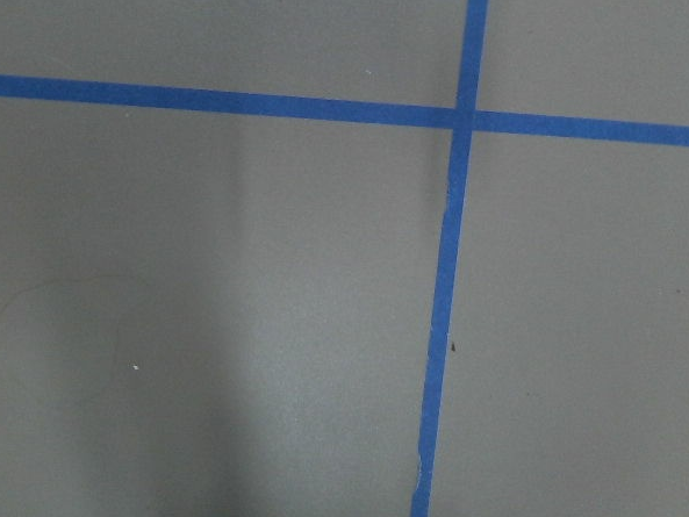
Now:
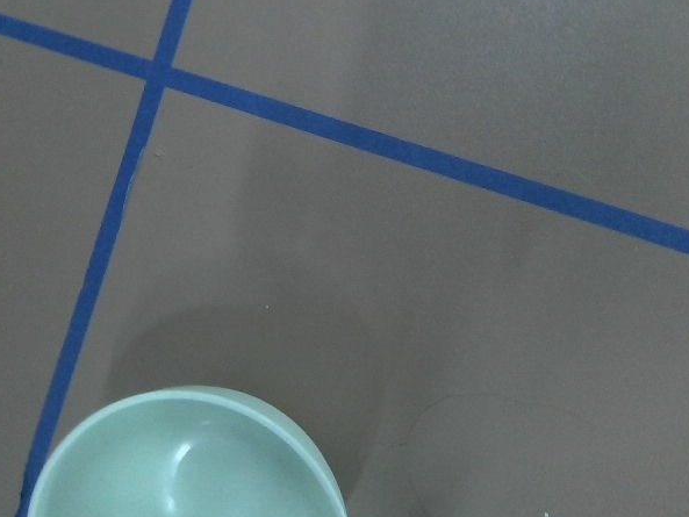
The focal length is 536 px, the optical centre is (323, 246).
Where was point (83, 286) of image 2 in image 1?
out of view
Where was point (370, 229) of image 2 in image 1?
out of view
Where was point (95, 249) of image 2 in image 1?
out of view
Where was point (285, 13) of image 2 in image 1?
out of view
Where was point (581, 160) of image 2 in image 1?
[51, 46]
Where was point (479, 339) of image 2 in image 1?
[24, 235]
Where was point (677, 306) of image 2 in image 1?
[179, 157]
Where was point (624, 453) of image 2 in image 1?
[180, 296]
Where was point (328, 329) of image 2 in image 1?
out of view
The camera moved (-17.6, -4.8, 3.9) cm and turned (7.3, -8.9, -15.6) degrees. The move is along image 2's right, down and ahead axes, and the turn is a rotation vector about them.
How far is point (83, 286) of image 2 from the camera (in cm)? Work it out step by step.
In image 1: out of view, so can't triangulate
Depth: about 27.0 cm
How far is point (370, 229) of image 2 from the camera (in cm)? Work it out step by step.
In image 1: out of view, so can't triangulate
Depth: about 25.1 cm
